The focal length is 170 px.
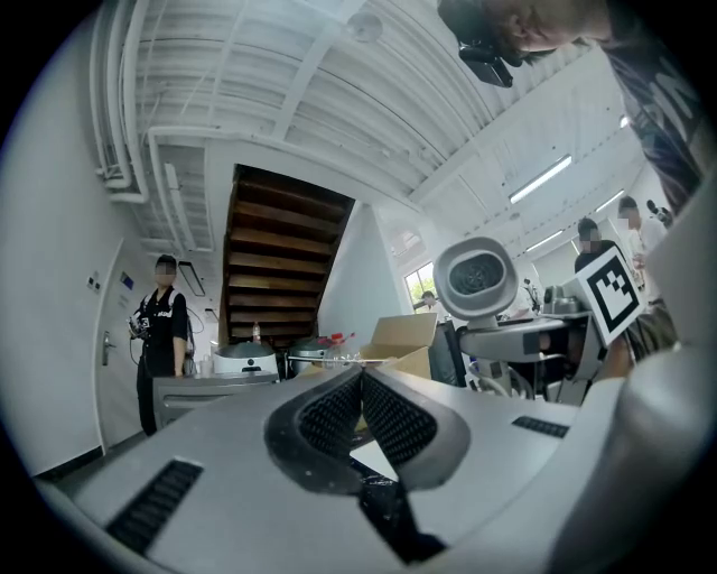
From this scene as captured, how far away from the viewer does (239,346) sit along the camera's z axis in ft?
3.780

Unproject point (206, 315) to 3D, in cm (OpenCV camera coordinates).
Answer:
(-414.0, 79.0, 359.3)

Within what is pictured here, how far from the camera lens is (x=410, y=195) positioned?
2.058m

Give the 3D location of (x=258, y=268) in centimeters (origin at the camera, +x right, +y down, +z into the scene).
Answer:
(-118.7, -20.6, 178.3)

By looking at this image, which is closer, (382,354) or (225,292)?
(382,354)

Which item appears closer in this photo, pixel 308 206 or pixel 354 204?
pixel 308 206

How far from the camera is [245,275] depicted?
1796 mm

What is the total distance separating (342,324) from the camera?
2.107 m

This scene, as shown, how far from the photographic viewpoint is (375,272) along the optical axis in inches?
65.33

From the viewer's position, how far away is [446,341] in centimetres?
171.1

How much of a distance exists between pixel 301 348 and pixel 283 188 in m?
1.603

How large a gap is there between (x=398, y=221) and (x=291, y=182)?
4.562 feet

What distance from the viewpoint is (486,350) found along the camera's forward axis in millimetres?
157

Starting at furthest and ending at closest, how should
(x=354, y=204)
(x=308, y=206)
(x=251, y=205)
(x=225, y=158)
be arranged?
(x=354, y=204), (x=308, y=206), (x=251, y=205), (x=225, y=158)

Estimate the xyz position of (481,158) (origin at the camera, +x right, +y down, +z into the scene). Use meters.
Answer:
(1.437, -1.526, 1.476)

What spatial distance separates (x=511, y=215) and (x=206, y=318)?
7.451 meters

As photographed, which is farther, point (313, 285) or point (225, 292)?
point (313, 285)

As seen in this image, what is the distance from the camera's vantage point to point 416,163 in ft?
5.328

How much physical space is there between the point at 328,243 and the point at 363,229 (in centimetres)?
51.7

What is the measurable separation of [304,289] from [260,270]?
0.607 meters

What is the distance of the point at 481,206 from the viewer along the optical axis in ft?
7.892

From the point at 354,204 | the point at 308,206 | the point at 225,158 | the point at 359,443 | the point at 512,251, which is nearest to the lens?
the point at 359,443

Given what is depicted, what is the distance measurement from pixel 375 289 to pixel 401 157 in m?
1.456
